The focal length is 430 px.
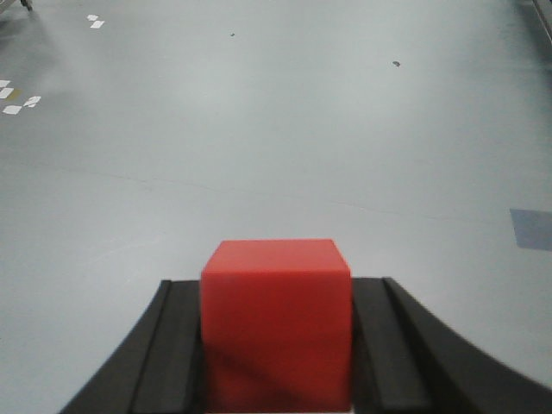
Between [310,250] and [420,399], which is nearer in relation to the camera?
[420,399]

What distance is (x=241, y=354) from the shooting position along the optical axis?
8.9 cm

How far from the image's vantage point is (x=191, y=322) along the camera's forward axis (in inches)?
3.54

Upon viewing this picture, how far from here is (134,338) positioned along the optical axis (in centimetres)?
8.4

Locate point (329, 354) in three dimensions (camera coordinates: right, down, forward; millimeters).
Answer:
(11, 34, 90)

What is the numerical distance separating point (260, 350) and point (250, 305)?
0.035 ft

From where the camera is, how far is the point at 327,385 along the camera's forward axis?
9.1 centimetres

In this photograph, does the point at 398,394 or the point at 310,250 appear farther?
the point at 310,250

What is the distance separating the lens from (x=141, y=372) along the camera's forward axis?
0.075 m

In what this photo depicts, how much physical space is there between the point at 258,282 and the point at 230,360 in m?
0.018

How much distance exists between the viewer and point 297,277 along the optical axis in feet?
0.281

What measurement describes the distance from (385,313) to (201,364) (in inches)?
1.56

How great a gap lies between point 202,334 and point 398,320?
41mm

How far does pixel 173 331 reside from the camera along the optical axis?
0.287ft

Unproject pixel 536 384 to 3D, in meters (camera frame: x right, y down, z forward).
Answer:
(0.040, 0.029, 0.066)

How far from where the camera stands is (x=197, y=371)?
3.13 inches
